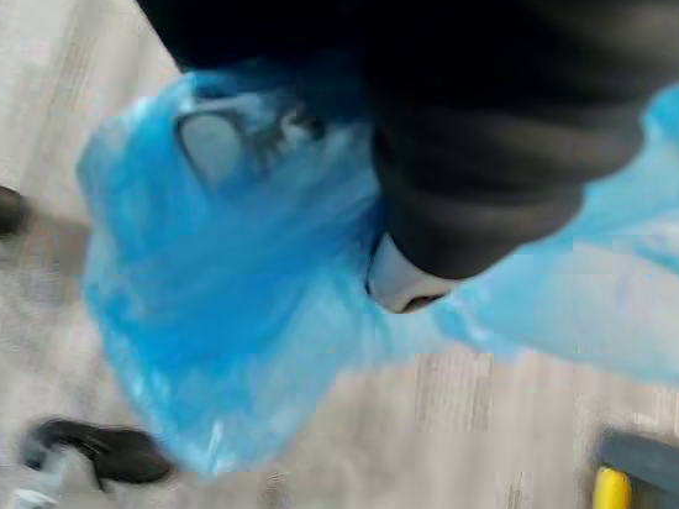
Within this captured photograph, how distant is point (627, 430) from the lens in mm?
934

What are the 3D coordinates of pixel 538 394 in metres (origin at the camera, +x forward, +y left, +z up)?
(0.809, -0.440, -0.308)

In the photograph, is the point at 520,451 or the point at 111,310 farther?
the point at 520,451

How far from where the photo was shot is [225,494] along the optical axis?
0.555 metres

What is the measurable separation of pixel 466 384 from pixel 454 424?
7.8cm

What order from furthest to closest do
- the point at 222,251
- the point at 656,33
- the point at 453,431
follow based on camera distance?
the point at 453,431 > the point at 222,251 > the point at 656,33

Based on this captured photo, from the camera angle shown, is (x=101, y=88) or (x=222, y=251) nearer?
(x=222, y=251)

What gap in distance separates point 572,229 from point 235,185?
4.92 inches

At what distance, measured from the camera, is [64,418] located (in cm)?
49.2

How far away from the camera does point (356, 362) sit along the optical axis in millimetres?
136

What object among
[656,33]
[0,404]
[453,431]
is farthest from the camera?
[453,431]

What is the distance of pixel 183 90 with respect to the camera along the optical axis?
0.307 feet

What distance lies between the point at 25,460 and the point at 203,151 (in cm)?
58.8

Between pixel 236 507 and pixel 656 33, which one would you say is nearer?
pixel 656 33

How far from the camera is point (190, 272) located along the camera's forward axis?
11.2 centimetres

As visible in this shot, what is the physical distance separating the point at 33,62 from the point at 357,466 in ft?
2.523

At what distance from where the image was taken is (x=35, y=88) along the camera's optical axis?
1.679 ft

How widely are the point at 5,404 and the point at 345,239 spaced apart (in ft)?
1.931

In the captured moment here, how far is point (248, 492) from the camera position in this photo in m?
0.567

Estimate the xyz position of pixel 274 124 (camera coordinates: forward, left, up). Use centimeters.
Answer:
(9.3, 1.6, 3.2)

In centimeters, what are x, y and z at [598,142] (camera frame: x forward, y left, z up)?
(5.2, -3.6, 1.6)

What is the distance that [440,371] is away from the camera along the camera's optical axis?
27.99 inches

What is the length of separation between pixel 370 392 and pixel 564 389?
0.505 m
